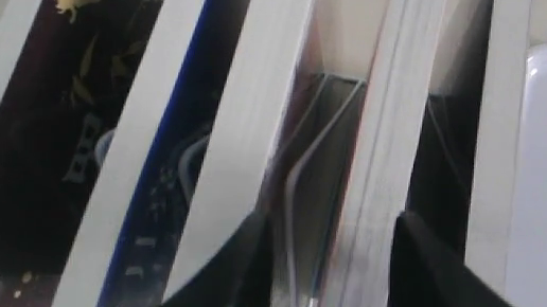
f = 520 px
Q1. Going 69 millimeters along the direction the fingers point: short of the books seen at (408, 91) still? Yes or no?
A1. no

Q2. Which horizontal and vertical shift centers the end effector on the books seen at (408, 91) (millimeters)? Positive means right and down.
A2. +20, -29

